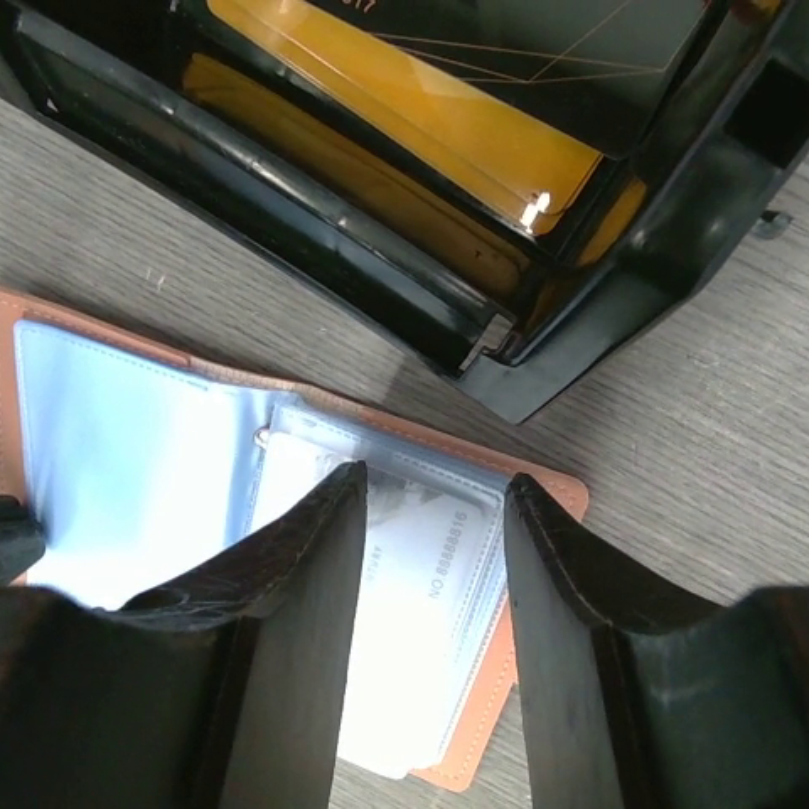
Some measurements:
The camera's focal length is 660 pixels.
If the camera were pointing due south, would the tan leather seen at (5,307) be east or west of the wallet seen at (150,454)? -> east
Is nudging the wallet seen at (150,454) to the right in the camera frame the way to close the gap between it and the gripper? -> yes
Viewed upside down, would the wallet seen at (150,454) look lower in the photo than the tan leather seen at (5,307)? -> no
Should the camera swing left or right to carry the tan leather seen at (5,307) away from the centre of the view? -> right
